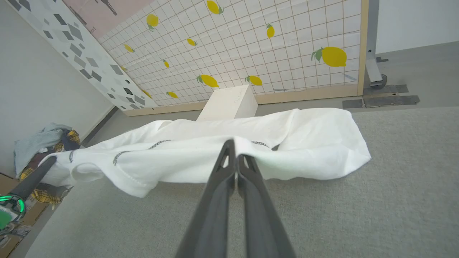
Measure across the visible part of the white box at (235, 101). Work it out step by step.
Physical size ≈ 26.5 cm
Edge pixels: (205, 105), (255, 100)
Size in pixels = sqrt((255 - 205)^2 + (105 - 100)^2) = 50 px
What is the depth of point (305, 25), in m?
0.606
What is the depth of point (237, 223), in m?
0.226
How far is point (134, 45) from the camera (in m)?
0.948
